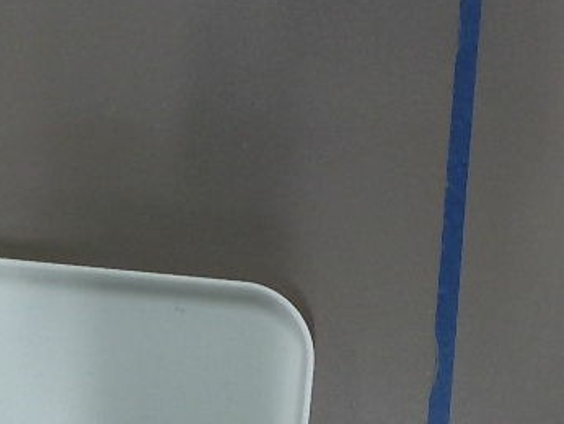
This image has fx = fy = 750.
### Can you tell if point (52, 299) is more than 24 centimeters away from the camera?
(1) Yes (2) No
1

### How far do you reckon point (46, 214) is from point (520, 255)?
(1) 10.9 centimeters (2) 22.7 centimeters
2

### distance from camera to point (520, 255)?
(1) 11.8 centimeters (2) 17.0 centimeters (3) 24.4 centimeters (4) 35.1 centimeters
4

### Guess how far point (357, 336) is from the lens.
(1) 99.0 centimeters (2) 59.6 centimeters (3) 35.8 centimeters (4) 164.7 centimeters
3

